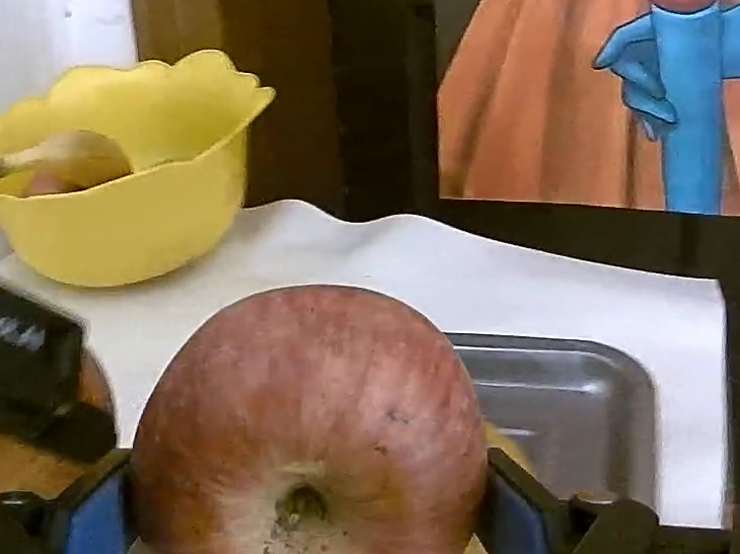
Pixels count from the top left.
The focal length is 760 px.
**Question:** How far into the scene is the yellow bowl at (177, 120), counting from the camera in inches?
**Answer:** 22.3

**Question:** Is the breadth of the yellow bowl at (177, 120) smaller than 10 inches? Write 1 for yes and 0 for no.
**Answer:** 1

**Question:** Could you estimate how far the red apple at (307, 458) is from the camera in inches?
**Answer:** 4.4

